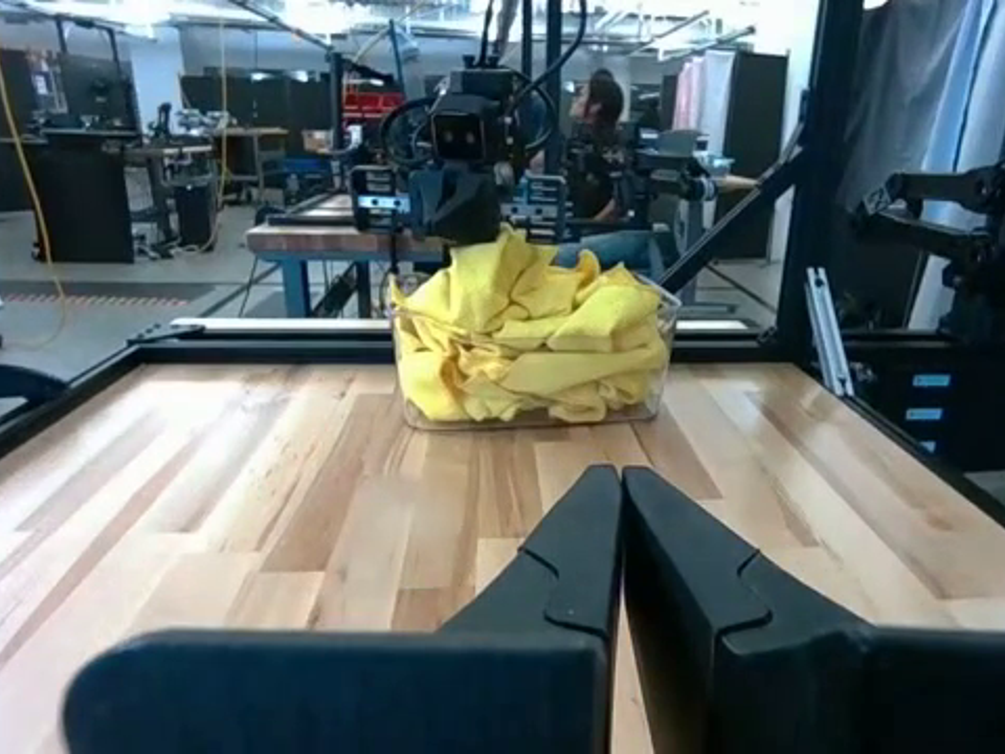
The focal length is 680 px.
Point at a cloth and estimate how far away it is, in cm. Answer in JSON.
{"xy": [528, 336], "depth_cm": 56.0}
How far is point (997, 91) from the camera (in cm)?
202.4
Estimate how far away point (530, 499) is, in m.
0.485
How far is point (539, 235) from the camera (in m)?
0.602
